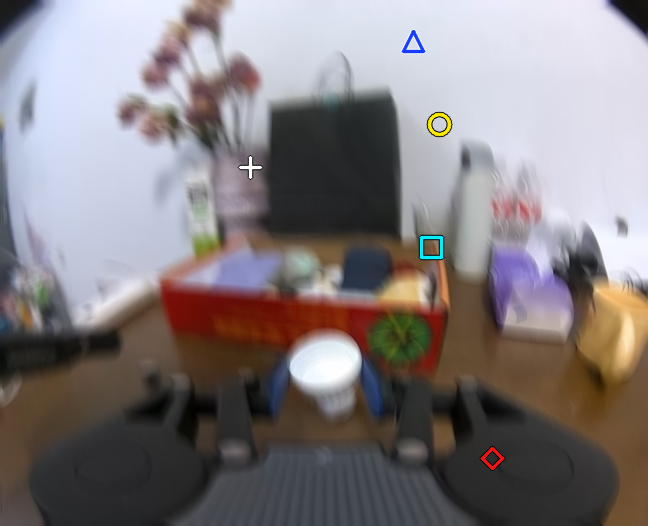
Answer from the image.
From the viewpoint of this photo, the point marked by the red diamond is 49 millimetres away.
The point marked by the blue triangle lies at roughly 442 millimetres from the camera.
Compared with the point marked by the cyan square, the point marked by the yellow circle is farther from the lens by 76 millimetres.
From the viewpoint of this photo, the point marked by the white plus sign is 565 millimetres away.
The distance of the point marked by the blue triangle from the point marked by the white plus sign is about 445 millimetres.
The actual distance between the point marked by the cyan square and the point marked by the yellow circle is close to 289 millimetres.
